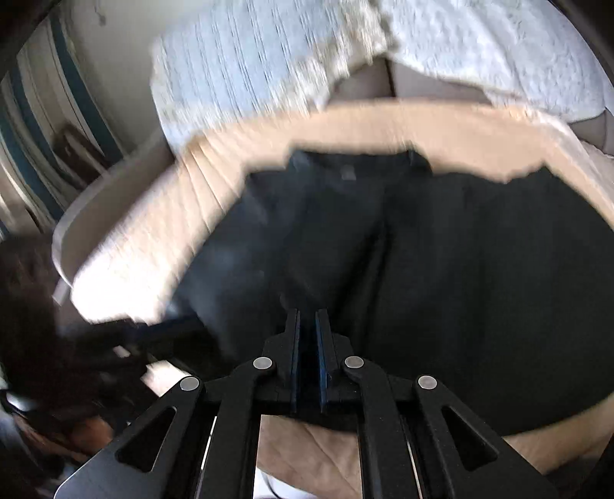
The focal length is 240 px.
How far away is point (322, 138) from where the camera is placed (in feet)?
1.354

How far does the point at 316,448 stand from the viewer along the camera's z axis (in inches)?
5.00

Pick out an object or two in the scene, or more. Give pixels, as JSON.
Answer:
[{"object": "small label", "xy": [347, 173]}]

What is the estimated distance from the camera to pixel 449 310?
0.128m

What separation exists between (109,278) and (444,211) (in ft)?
1.742

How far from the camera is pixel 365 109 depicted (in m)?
0.432

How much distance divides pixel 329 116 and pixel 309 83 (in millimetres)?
97

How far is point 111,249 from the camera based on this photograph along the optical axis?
42.9 centimetres

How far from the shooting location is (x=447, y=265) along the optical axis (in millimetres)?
150

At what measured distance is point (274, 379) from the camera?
7.4 centimetres

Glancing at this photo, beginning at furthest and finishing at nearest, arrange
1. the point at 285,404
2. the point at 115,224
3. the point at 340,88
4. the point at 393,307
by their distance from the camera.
the point at 115,224
the point at 340,88
the point at 393,307
the point at 285,404

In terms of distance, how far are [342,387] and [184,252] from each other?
296mm

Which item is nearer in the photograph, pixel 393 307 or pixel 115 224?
pixel 393 307

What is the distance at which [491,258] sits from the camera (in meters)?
0.137

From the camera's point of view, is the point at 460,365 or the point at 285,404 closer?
the point at 285,404

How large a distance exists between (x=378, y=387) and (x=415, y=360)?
69 millimetres

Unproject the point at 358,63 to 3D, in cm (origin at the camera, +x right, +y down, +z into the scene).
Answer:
(11.8, -42.7, 38.3)

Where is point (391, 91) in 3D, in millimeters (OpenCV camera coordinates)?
(211, -404, 448)
